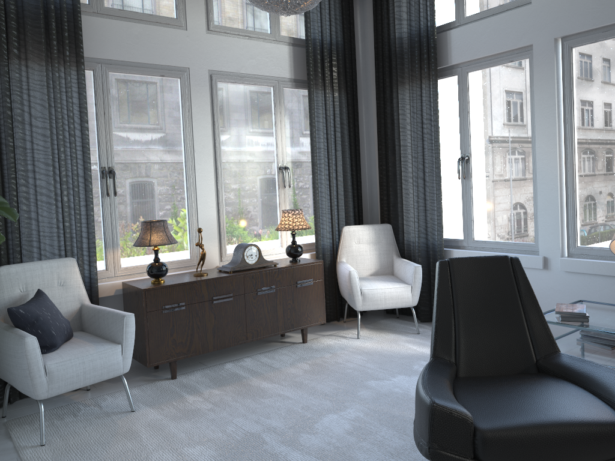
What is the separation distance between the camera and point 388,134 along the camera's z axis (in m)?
4.65

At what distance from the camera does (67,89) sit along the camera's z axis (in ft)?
10.7

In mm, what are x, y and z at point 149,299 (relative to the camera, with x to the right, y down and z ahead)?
(-953, 545, 3216)

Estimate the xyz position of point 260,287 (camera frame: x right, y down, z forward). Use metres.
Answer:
(-0.33, 0.54, 3.69)

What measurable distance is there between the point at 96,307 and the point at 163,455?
3.54 feet

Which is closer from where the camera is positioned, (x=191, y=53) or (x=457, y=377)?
(x=457, y=377)

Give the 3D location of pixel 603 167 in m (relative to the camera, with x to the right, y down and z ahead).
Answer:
(1.90, -0.27, 3.43)

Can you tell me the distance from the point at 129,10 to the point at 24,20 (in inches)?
28.9

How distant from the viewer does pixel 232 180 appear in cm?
415

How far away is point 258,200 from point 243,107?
2.47ft

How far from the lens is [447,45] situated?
424 centimetres

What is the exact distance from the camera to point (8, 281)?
2910 millimetres

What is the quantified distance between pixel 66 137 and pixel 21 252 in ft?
2.44

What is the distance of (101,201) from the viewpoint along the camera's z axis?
353 centimetres

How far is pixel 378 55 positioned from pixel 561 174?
1.90 m

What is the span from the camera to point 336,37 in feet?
15.1

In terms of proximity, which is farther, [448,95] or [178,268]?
[448,95]

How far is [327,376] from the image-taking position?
327 centimetres

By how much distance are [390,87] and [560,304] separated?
241cm

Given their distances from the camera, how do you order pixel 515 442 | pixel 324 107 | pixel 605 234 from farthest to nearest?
pixel 324 107, pixel 605 234, pixel 515 442

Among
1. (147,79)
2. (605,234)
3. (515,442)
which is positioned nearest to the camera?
(515,442)

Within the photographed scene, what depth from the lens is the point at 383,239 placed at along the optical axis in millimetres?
4556

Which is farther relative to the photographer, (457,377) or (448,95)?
(448,95)
